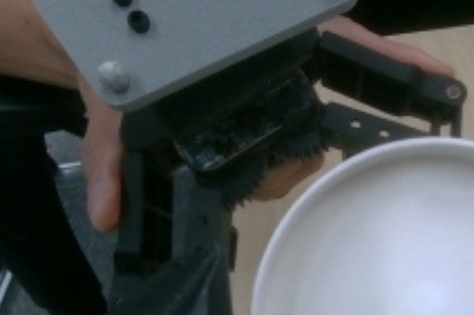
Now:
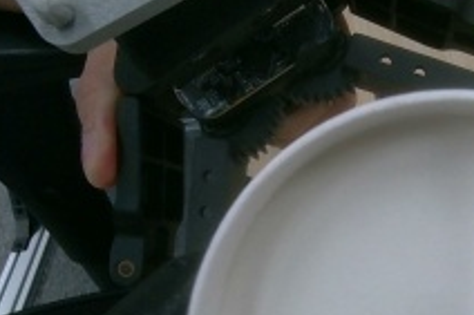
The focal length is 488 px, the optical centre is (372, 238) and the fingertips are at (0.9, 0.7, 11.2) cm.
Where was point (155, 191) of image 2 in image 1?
[151, 235]
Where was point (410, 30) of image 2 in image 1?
[373, 100]
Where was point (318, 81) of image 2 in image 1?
[299, 140]
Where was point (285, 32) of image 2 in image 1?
[273, 100]
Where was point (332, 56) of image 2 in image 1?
[311, 120]
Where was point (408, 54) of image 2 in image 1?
[373, 119]
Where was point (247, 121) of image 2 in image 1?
[237, 173]
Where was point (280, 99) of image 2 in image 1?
[264, 155]
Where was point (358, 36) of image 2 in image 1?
[333, 104]
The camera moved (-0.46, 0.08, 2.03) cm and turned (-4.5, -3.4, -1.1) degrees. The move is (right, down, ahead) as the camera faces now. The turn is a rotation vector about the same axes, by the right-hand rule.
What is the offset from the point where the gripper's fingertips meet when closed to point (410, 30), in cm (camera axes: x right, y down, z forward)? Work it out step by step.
In image 1: (373, 100)
Lens distortion: small
Without the rotation = (373, 100) rotated by (4.5, 3.4, 1.1) degrees = (406, 58)
Parallax in y = 58 - 30 = 28 px
Pixels from centre = 58 - 238 = -180 px
Depth = (focal length * move down - pixels from centre * move ahead) / parallax = (488 * 0.08 - (-180) * 2.03) / 28 = (39.04 - (-365.4)) / 28 = 404.44 / 28 = 14.4 cm
Right of the camera = (x - centre x) * depth / focal length = (410 - 372) * 14.4 / 488 = 1.1 cm
Down from the camera = (y - centre y) * depth / focal length = (30 - 238) * 14.4 / 488 = -6.1 cm
From the fingertips = (right, down, depth) - fingertips = (1.1, -6.1, 14.4) - (0.9, 0.7, 11.2) = (0.2, -6.8, 3.2) cm
Is that point where the fingertips would close? no
